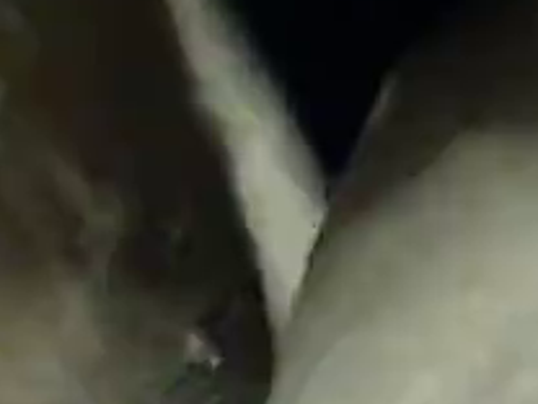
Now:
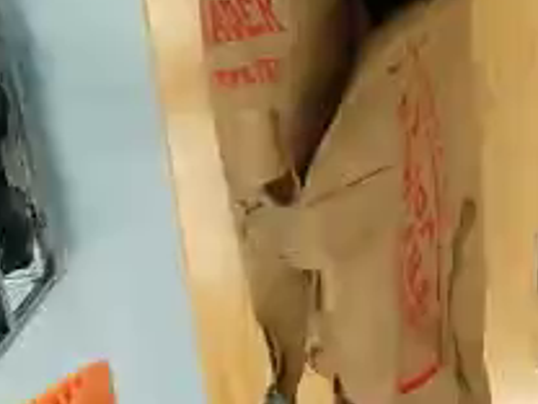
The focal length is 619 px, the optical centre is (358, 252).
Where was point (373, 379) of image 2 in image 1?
moved
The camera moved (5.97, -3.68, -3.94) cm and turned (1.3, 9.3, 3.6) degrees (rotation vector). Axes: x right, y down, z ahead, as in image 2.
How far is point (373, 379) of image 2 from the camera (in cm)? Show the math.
Same point in image 1: it moved, so can't triangulate
Depth ≈ 22.5 cm
